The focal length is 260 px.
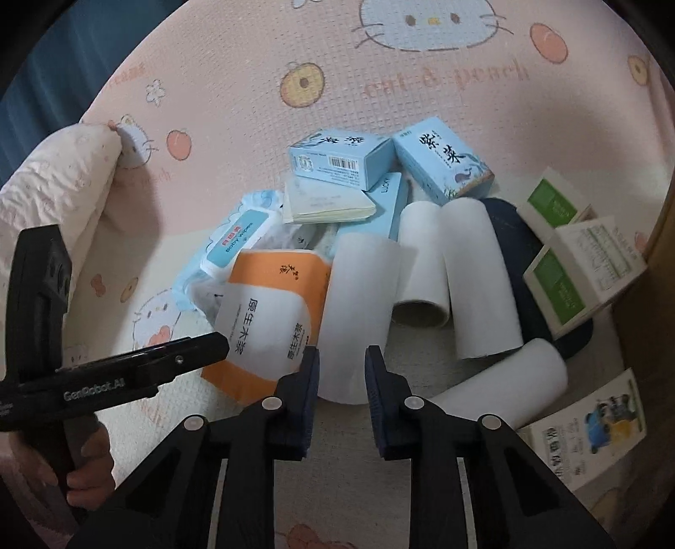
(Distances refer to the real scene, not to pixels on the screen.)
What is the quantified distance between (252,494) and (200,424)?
3.2 centimetres

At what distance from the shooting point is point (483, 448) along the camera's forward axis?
5.4cm

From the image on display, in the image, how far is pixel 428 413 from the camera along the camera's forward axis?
0.229 feet

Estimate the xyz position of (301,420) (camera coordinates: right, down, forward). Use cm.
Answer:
(-1.1, 4.3, 7.3)

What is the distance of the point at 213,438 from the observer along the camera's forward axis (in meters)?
0.062

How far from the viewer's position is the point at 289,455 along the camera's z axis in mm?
63

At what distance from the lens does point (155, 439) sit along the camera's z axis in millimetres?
186

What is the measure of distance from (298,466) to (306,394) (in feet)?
0.438

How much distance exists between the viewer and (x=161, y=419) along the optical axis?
0.660 ft

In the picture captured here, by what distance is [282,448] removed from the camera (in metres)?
0.063

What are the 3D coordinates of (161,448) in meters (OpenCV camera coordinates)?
(-0.051, 0.048, 0.051)

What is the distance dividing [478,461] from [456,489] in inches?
0.77

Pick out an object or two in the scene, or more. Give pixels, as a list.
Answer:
- white paper roll (360,317)
- orange tissue pack (269,313)

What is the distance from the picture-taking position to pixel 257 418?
69 mm
